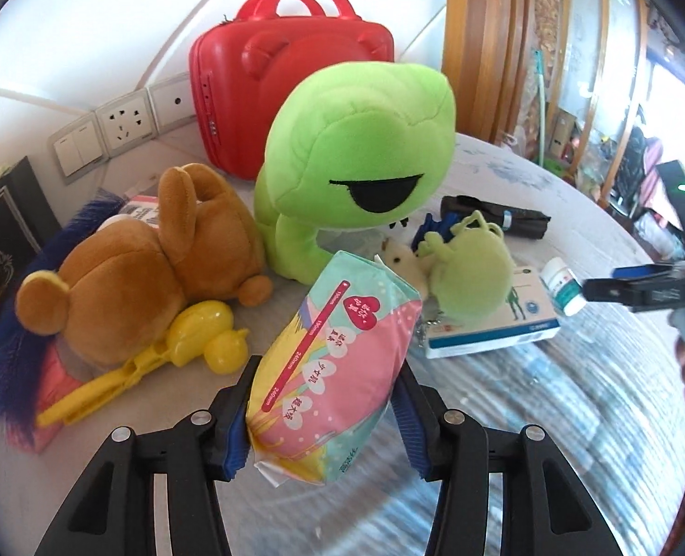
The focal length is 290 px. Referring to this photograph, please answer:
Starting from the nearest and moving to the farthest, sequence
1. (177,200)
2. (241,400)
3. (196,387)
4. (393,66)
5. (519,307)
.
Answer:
1. (241,400)
2. (393,66)
3. (177,200)
4. (196,387)
5. (519,307)

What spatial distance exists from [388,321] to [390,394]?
0.027 meters

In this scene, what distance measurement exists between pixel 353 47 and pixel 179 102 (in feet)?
0.873

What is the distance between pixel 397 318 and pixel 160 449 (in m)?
0.091

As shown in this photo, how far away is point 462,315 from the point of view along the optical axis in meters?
0.185

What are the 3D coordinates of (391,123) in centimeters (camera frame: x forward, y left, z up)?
(11.6, -2.3, 7.0)

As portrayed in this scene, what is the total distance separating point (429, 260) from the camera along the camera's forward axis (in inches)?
7.37

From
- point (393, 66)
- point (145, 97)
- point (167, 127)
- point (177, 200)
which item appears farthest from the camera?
point (167, 127)

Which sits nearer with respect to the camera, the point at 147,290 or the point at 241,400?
the point at 241,400

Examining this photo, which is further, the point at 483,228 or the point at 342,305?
the point at 483,228

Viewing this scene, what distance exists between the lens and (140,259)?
145 millimetres

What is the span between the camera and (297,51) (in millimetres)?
257

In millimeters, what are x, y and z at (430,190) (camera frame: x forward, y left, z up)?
(152, -50, 50)

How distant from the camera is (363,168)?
0.121 metres

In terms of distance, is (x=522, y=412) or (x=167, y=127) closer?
(x=522, y=412)

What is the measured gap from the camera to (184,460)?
0.053 meters

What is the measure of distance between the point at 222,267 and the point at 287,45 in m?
0.273

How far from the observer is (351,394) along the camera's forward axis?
87 millimetres

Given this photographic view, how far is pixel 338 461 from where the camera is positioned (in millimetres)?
78

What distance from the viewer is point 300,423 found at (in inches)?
3.08

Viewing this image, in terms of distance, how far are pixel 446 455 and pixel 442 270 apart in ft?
0.421

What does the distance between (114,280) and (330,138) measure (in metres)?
0.145

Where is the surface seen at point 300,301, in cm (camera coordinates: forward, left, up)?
(23.6, 3.5, -2.0)
